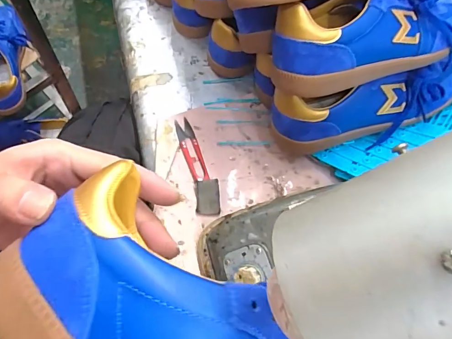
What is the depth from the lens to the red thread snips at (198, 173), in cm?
47.2
